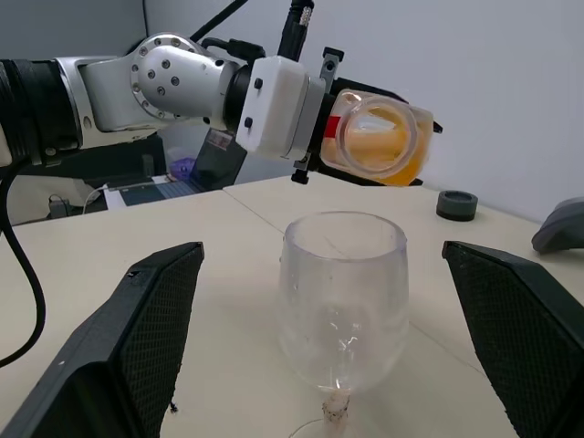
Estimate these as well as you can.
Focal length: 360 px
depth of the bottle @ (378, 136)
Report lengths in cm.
18.3 cm
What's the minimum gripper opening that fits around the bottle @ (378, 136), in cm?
5.4 cm
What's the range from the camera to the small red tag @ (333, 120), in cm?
18.7 cm
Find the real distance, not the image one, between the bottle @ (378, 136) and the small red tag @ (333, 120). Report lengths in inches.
1.0 in
